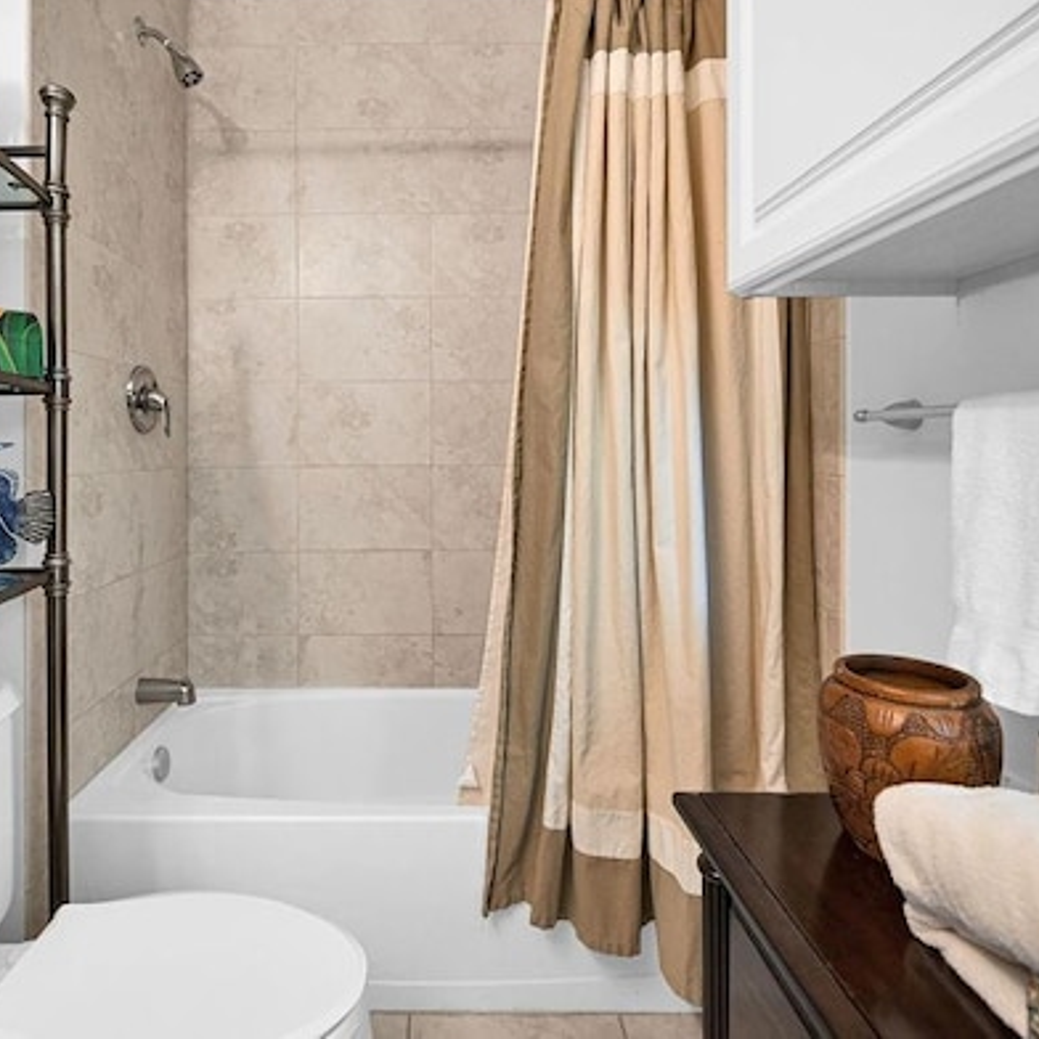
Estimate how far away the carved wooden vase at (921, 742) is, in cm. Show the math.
Endpoints: (878, 654), (878, 859)
True span ~ 17.6 cm
Span in pixels = 859 - 654 = 205 px
Focal length ~ 800 px
Depth = focal length * true span / span in pixels = 800 * 17.6 / 205 = 68.7 cm
